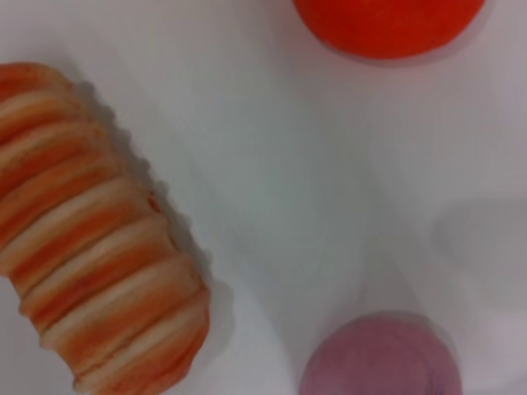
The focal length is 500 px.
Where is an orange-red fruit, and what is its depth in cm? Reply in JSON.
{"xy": [377, 29], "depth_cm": 19.6}
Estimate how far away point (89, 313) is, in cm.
17.3
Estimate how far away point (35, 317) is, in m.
0.178
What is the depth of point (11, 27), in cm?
23.2
